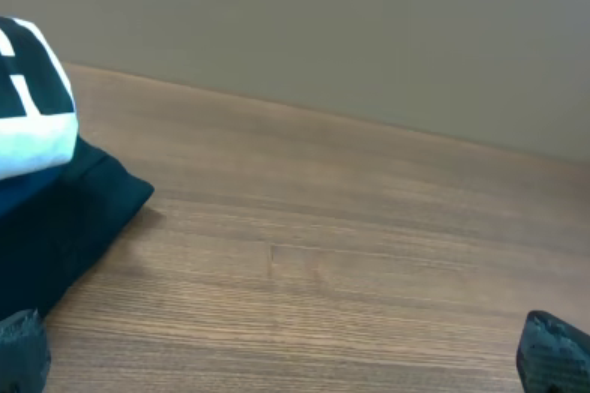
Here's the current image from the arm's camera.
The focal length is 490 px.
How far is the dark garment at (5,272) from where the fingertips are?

21.3 cm from the fingertips.

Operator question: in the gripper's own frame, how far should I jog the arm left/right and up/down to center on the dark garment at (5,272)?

Move 14.5 cm to the left and 8.8 cm down.

